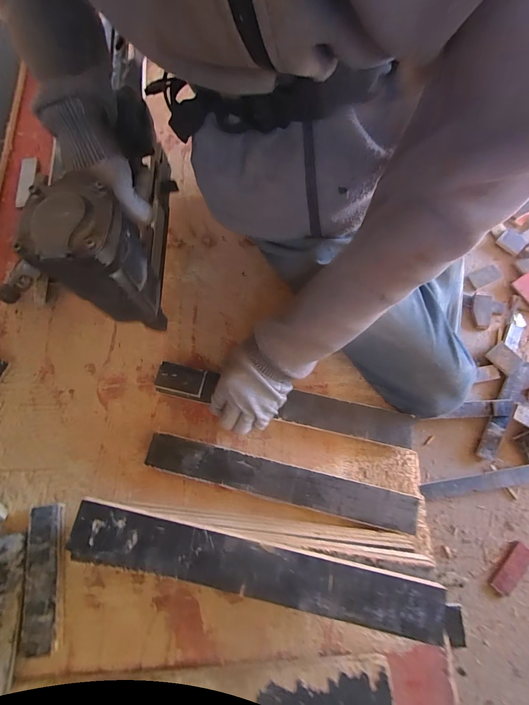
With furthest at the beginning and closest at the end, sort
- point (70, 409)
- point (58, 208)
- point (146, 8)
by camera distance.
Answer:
point (70, 409), point (58, 208), point (146, 8)

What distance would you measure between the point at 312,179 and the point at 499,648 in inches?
52.04

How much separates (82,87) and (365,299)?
324mm

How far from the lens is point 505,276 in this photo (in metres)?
1.21

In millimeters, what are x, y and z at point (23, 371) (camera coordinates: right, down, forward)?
(-369, 29, 485)

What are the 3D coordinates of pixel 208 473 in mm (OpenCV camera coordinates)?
(-75, 163, 427)

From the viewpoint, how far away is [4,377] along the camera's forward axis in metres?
0.48

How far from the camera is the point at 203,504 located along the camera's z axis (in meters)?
0.43

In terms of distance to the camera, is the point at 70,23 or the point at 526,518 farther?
the point at 526,518

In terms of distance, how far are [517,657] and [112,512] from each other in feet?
4.08

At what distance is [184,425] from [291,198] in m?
0.33

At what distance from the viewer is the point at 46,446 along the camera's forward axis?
45.5 centimetres

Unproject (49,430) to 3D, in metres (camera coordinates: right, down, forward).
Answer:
(-0.313, 0.114, 0.462)

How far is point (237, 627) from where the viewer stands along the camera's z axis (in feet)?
1.29

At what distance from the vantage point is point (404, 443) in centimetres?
44.3

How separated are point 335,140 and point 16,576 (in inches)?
24.69

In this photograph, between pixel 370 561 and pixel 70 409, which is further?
pixel 70 409

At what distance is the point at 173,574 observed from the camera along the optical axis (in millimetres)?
305

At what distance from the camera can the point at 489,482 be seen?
1017mm

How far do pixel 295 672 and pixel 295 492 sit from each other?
0.20 metres

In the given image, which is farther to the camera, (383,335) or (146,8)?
(383,335)

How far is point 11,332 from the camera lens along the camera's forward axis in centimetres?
50.9

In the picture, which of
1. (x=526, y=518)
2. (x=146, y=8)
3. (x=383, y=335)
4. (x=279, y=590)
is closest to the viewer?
(x=146, y=8)
